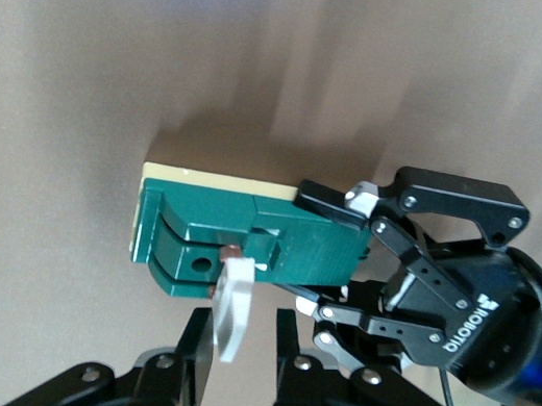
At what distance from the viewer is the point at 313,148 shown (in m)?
0.21

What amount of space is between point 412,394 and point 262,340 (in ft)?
0.61

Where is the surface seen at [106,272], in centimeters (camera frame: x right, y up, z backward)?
(-9.0, -3.8, -22.3)

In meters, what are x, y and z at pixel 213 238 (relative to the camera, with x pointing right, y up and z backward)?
(-0.024, -0.015, -0.171)

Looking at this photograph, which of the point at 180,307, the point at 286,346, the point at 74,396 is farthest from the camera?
the point at 180,307

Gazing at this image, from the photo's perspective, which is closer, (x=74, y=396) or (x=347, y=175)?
(x=74, y=396)

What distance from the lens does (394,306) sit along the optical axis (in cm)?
21.5

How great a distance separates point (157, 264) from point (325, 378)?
100 mm

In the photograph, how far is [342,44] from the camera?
184mm

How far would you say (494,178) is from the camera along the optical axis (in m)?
0.25

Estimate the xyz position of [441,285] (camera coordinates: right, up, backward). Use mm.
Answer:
(83, -40, -198)

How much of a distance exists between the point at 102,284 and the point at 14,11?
0.14 m

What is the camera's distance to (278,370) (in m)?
0.13

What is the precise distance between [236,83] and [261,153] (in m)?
0.04

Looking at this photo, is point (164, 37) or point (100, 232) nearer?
point (164, 37)

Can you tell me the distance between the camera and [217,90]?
0.18 metres

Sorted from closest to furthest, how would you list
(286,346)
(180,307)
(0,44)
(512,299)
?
(286,346)
(0,44)
(512,299)
(180,307)

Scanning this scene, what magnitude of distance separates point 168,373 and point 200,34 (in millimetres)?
132

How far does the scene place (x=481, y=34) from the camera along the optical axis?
196 millimetres

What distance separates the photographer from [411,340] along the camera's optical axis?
0.714ft

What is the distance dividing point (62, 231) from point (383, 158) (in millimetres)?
174

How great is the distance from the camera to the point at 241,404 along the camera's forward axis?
0.31 meters

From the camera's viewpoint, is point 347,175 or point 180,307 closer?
point 347,175
